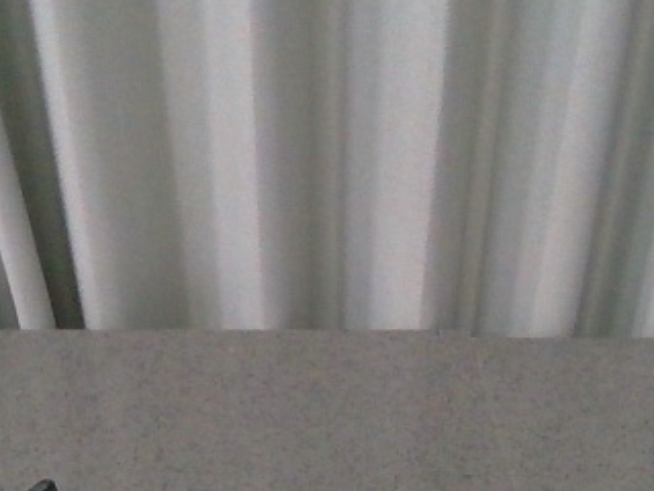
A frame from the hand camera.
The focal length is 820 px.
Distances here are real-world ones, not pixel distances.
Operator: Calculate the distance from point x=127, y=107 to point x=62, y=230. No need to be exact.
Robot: 5 inches
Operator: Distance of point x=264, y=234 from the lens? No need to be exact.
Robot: 26 inches
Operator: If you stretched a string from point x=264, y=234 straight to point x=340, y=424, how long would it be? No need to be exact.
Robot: 7 inches
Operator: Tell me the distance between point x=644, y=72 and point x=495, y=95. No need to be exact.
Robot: 4 inches
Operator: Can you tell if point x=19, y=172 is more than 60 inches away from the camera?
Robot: nope
